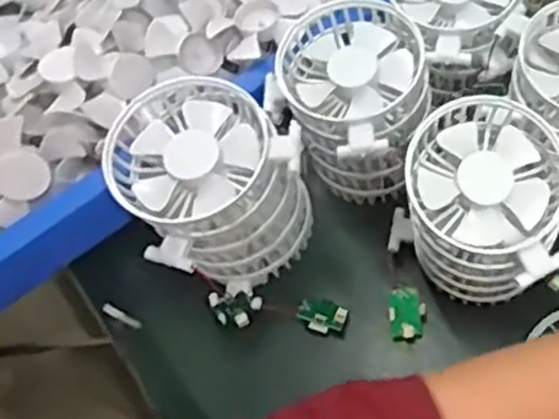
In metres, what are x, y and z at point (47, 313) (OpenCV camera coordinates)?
(-0.302, 0.135, 1.114)

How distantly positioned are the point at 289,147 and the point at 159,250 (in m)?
0.097

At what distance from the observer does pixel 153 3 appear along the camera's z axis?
1.787 feet

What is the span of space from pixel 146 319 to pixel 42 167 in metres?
0.123

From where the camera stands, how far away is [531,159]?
0.399 meters

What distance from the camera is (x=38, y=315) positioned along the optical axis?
3.656 feet

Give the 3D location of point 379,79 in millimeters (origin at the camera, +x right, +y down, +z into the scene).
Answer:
(63, -82, 444)

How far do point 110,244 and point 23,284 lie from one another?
0.058m

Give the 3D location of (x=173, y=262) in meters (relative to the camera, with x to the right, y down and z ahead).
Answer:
(-0.057, 0.029, 0.453)

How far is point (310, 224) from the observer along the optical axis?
1.676 feet

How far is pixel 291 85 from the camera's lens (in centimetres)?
46.2

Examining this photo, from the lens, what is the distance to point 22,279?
0.538 metres

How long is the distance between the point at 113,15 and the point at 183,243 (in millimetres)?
183

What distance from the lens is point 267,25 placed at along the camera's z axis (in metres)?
0.519

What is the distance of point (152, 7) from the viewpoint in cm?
54.6

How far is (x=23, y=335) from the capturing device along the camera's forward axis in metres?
1.114
